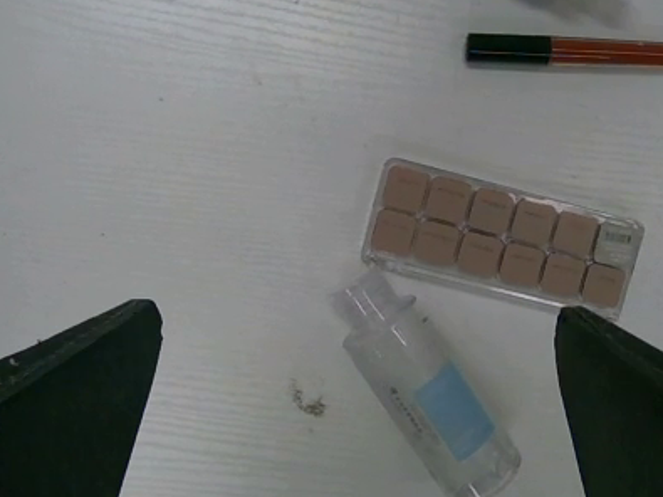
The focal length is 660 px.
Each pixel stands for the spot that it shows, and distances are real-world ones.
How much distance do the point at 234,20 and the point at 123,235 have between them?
0.369 feet

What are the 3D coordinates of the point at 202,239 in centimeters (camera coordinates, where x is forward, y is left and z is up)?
(31.5, 6.0, 0.4)

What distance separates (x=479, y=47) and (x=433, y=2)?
31 millimetres

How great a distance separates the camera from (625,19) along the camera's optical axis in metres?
0.302

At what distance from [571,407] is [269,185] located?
0.670 feet

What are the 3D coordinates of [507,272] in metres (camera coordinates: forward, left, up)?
(0.304, -0.083, -0.011)

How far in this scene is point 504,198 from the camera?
30.0 cm

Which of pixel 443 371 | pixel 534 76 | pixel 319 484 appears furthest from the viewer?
pixel 319 484

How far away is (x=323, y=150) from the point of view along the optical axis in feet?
1.016

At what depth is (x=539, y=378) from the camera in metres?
0.321

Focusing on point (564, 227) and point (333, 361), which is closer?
point (564, 227)

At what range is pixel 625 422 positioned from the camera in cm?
10.4

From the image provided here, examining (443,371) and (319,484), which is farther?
(319,484)

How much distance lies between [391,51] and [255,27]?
64mm

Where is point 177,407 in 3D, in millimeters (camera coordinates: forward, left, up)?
(324, 74, -77)

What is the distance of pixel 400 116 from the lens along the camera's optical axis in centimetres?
30.8

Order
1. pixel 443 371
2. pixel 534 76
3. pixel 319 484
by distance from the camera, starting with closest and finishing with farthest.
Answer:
pixel 443 371
pixel 534 76
pixel 319 484

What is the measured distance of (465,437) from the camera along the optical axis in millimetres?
285

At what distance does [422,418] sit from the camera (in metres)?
0.285

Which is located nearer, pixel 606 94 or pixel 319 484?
pixel 606 94

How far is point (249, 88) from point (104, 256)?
104mm

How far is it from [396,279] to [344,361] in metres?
0.048

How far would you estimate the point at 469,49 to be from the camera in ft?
0.967
